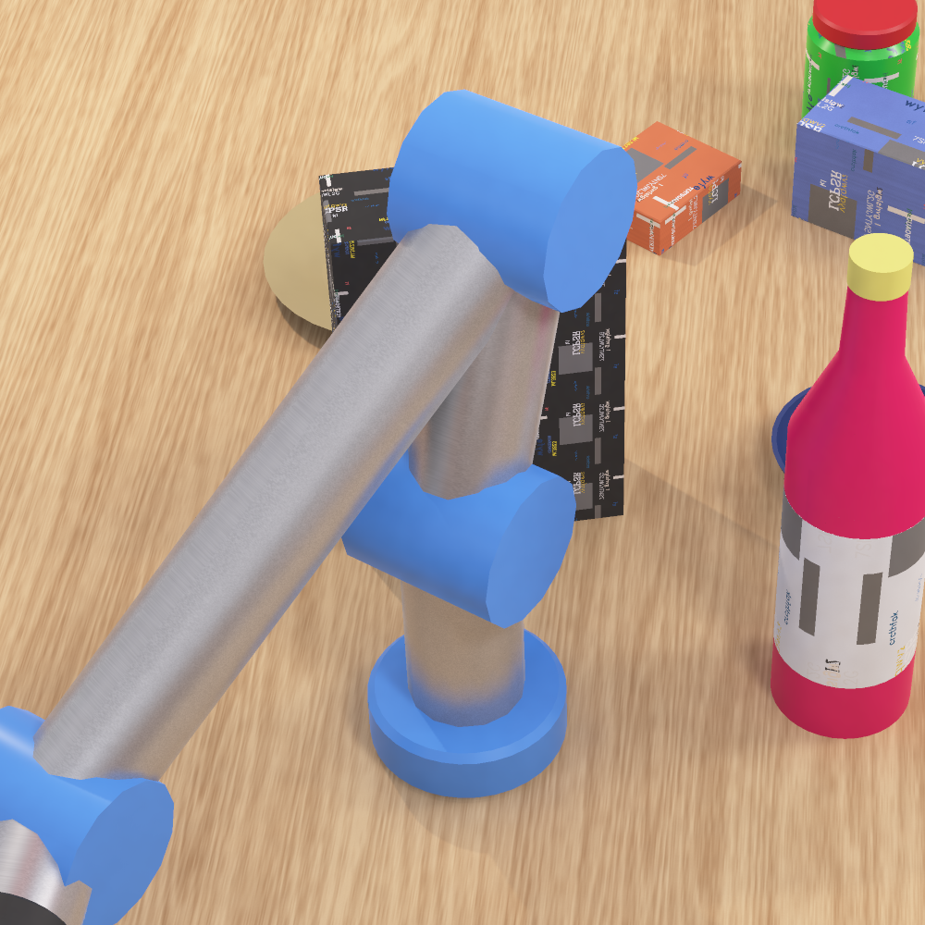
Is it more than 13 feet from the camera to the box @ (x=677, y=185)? No
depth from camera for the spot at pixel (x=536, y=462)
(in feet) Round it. 5
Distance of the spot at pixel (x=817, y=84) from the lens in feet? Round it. 6
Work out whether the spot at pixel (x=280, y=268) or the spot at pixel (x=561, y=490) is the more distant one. spot at pixel (x=280, y=268)
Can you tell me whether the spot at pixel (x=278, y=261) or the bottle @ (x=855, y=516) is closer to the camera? bottle @ (x=855, y=516)
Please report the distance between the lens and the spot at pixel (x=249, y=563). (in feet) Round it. 4
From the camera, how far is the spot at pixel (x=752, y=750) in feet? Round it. 5
